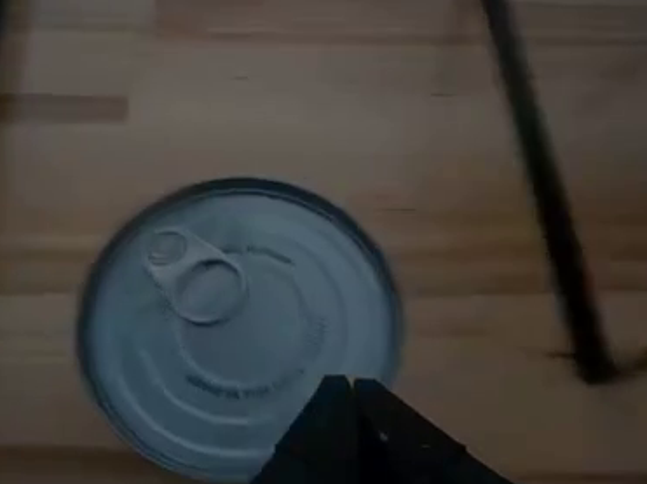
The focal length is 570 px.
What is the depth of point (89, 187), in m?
0.199
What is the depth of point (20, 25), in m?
0.225
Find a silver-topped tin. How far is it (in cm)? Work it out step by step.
Location: (239, 324)
Edges: (103, 412), (359, 228)
Size in pixels = √((359 − 103)² + (412 − 228)²) = 315 px
Actual size ≈ 8.6 cm
Distance = focal length × actual size / size in pixels = 570 × 8.6 / 315 = 15.6 cm
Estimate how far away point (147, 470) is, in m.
0.165
